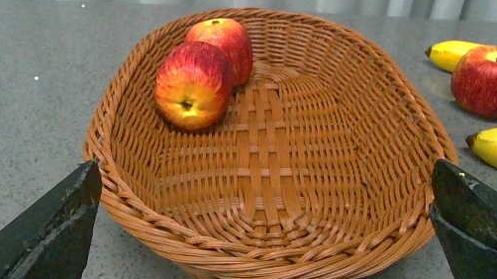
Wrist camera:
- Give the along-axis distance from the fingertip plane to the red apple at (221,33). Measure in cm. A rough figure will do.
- About 27 cm.
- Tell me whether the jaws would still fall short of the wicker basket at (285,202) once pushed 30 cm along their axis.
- no
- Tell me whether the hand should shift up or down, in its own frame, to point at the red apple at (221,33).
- For pointing at the red apple at (221,33), the required vertical shift in the tool frame is down.
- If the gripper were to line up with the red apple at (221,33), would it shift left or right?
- Should be left.
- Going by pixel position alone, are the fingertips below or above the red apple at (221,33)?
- The fingertips appear below the red apple at (221,33) in the camera image.
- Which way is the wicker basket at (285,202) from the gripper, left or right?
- Looks like right.
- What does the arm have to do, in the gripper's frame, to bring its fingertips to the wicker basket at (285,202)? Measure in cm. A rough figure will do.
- The gripper should go 3 cm to the right, 14 cm down and 12 cm forward.
